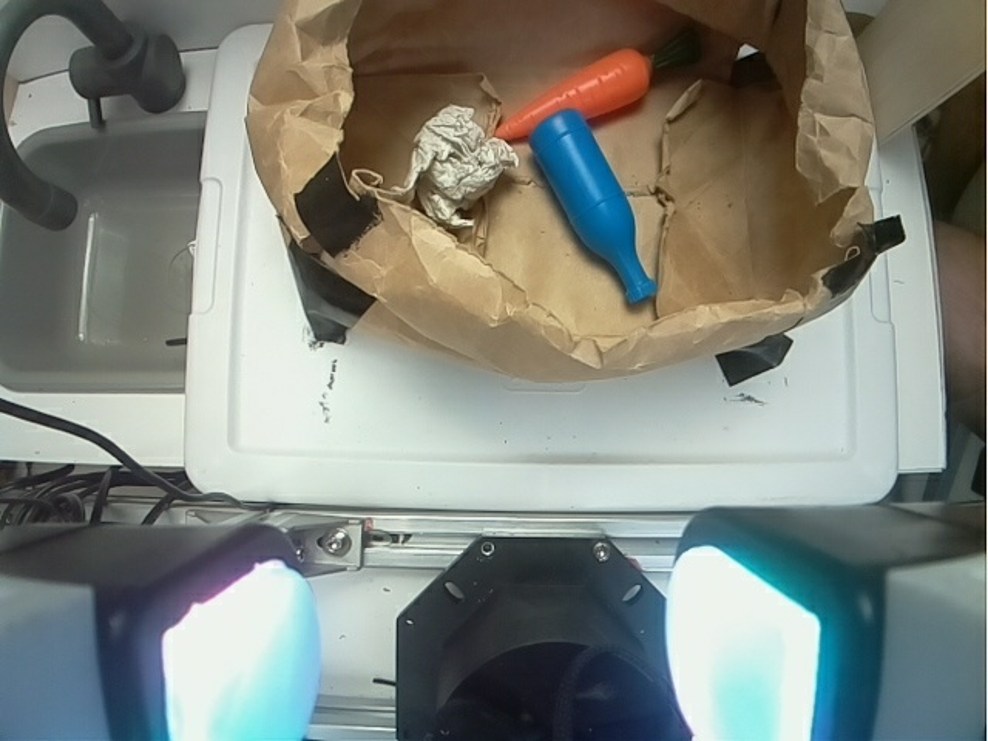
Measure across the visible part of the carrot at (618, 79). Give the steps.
Physical size ≈ 12.8 cm
Opposite edges: (496, 130), (698, 46)
Size in the image = √((698 - 496)² + (130 - 46)²) = 219 px
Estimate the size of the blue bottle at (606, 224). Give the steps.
Physical size ≈ 11.0 cm
Opposite edges: (548, 117), (646, 298)
Size in the image = √((646 - 548)² + (298 - 117)²) = 206 px
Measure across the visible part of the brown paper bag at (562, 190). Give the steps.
Physical size ≈ 22.7 cm
Opposite edges: (267, 190), (865, 190)
Size in the image = 865 - 267 = 598 px
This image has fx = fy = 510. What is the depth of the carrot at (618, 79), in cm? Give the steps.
Depth = focal length × physical size / size in the image = 510 × 12.8 / 219 = 29.8 cm
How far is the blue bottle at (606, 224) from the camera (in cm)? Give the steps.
Depth = focal length × physical size / size in the image = 510 × 11.0 / 206 = 27.2 cm
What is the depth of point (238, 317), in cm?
29.7
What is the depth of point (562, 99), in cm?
28.1
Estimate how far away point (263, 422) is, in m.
0.291
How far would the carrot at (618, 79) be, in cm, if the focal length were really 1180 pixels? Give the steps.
Depth = focal length × physical size / size in the image = 1180 × 12.8 / 219 = 69.0 cm
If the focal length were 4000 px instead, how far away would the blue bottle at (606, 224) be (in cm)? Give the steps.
Depth = focal length × physical size / size in the image = 4000 × 11.0 / 206 = 213.6 cm
